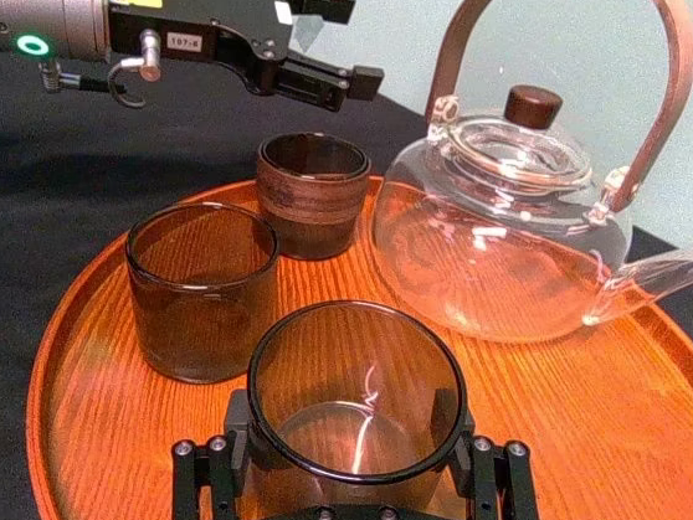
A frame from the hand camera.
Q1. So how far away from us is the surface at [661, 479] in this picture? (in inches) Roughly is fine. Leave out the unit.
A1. 8

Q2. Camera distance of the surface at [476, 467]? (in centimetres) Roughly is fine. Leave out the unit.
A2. 15

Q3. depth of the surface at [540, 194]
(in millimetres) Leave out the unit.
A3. 247

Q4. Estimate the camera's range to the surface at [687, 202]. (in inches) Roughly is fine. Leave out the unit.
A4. 16

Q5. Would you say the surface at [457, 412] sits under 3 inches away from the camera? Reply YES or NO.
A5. NO.

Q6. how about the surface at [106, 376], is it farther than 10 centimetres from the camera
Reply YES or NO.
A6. YES.

